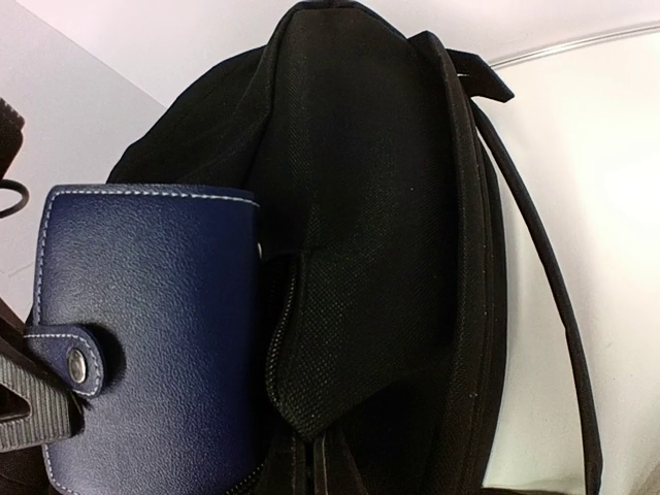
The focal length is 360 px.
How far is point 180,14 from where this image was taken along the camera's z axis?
1.415 feet

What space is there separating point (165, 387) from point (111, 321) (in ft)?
0.08

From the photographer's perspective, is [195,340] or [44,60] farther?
[44,60]

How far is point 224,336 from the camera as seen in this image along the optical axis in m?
0.09

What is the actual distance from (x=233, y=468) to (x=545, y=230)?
0.924 ft

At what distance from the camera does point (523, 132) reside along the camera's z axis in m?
0.31

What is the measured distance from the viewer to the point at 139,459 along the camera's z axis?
0.08 meters

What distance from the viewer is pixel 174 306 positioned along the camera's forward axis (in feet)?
0.28

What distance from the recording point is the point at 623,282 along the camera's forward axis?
196 millimetres

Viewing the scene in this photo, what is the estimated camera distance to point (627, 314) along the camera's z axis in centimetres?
18.6

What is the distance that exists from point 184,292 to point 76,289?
3.5 centimetres

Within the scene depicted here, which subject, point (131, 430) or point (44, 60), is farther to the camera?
point (44, 60)

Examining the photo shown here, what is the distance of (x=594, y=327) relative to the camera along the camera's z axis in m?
0.20

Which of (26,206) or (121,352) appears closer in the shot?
(121,352)

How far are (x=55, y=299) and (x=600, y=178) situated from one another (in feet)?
1.19

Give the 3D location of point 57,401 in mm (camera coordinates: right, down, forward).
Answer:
(-78, 45, 77)

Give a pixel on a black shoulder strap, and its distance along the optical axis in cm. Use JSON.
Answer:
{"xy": [547, 258], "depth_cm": 24.6}

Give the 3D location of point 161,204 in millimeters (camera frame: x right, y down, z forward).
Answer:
(-44, -12, 91)
